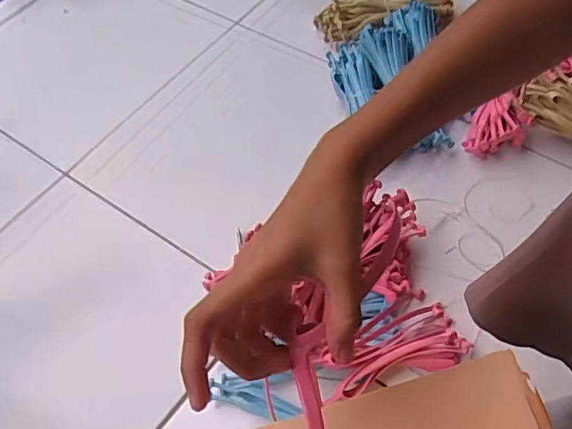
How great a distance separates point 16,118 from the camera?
3.699 ft

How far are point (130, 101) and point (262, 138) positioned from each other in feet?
1.101

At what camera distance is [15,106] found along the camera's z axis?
1.117m

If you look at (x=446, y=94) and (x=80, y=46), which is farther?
(x=80, y=46)

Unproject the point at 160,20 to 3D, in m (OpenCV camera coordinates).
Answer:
(-0.229, -0.368, 1.080)

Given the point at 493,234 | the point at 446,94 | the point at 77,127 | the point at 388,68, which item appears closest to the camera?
the point at 446,94

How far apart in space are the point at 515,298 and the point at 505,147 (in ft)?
1.201

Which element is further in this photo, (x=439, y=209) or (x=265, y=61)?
(x=265, y=61)

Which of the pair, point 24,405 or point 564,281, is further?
point 24,405

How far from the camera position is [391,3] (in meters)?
0.848

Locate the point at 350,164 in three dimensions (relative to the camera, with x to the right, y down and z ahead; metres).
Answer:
(0.036, -0.026, 0.280)

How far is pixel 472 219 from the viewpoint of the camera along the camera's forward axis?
657mm

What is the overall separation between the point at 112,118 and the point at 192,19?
0.281 metres

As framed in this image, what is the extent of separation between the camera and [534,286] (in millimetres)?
360

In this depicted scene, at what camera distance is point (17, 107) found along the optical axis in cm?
112.0

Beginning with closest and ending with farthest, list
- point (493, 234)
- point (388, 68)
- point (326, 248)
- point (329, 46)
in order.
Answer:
1. point (326, 248)
2. point (493, 234)
3. point (388, 68)
4. point (329, 46)

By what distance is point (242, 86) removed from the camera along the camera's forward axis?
0.974 metres

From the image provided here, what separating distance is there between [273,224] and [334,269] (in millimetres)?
39

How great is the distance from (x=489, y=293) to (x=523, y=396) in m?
0.105

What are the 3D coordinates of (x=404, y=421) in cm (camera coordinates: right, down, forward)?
(7.7, 13.5, 32.1)

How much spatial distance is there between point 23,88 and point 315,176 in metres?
0.996

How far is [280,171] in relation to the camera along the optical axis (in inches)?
41.95

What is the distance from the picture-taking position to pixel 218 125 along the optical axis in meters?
0.985
